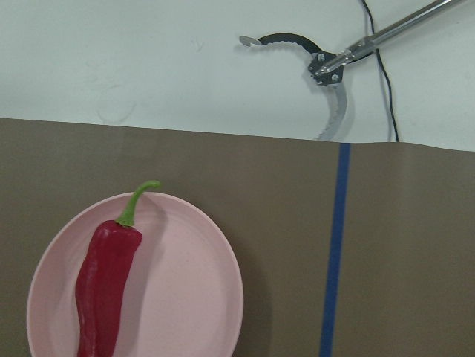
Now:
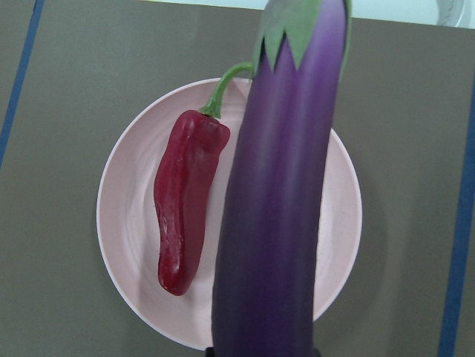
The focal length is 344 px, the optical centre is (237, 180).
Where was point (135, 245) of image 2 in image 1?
[63, 337]
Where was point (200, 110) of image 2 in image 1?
[116, 220]
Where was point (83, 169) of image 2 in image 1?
[21, 269]
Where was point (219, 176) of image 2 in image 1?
[136, 271]
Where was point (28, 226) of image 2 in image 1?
out of view
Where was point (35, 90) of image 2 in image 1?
out of view
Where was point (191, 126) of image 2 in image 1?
[105, 237]
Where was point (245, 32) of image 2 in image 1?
[158, 150]
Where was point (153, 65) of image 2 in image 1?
[84, 177]
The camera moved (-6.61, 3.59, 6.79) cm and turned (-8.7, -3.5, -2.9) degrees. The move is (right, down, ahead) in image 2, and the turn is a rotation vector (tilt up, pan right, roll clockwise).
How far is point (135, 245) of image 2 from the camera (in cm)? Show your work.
Match in image 1: (63, 337)
Lens distortion: small
With the camera's turn undone = (63, 337) rotated by (8.7, 3.5, 2.9) degrees = (91, 267)
Shift in x = 91 − 135 = -44 px
Pixels from centre = 91 − 237 = -146 px
Depth = (focal length × move right − pixels from centre × move ahead) ÷ shift = (344 × (-6.61) − (-146) × 6.79) ÷ (-44) = (-2273.84 − (-991.34)) ÷ (-44) = -1282.5 ÷ (-44) = 29.1 cm
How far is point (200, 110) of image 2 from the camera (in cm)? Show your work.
Match in image 1: (116, 220)
Lens distortion: small
With the camera's turn undone = (116, 220) rotated by (8.7, 3.5, 2.9) degrees = (139, 162)
Shift in x = 139 − 200 = -61 px
Pixels from centre = 139 − 237 = -98 px
Depth = (focal length × move right − pixels from centre × move ahead) ÷ shift = (344 × (-6.61) − (-98) × 6.79) ÷ (-61) = (-2273.84 − (-665.42)) ÷ (-61) = -1608.42 ÷ (-61) = 26.4 cm
